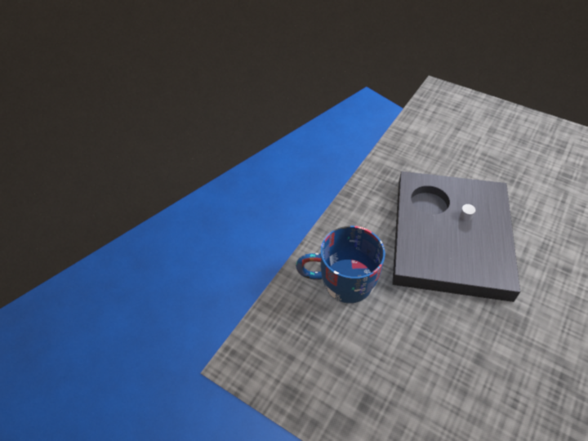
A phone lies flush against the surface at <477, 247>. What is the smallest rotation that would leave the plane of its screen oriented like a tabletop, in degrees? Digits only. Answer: 0
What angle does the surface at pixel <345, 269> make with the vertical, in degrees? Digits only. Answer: 90
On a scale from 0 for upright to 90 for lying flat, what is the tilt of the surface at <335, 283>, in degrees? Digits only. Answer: 2
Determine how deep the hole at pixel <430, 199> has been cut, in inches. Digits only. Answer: 0.6
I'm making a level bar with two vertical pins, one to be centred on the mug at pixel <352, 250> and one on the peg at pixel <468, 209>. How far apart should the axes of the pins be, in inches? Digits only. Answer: 7.2
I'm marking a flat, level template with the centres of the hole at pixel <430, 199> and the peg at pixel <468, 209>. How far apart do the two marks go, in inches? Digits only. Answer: 2.0
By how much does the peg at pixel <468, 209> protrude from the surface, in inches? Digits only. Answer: 0.6
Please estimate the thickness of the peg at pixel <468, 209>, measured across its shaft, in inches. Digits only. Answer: 0.6
